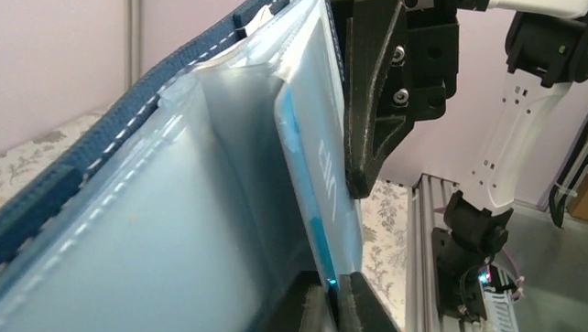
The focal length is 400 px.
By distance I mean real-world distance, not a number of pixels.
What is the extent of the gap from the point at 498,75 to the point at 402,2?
28.90 inches

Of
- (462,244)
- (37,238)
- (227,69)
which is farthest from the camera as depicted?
(462,244)

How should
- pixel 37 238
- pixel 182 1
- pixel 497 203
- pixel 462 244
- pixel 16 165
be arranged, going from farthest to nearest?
pixel 182 1 → pixel 16 165 → pixel 462 244 → pixel 497 203 → pixel 37 238

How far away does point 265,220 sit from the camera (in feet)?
0.297

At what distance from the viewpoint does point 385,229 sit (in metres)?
0.707

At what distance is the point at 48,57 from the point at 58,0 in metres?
0.101

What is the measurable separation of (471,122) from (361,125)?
0.789 m

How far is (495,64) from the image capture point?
2.500 feet

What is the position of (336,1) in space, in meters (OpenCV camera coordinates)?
(0.017, -0.067, 0.158)

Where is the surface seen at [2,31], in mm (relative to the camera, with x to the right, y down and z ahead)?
(-448, -208, 635)

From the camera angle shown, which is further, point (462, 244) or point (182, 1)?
point (182, 1)

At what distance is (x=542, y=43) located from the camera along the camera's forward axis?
1.353 ft

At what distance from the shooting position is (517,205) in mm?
854

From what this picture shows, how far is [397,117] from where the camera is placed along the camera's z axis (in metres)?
0.177

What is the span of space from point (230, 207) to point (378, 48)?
9.1 centimetres

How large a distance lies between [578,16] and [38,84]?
825 mm

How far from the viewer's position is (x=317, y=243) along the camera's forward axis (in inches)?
3.42

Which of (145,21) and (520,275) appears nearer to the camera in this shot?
(520,275)

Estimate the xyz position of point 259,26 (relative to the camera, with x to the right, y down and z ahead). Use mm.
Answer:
(-7, -30, 84)

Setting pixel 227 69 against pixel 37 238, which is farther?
pixel 227 69

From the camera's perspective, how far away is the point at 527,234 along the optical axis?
762mm

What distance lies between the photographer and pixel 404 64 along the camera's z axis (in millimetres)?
165

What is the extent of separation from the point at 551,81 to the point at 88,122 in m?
0.830
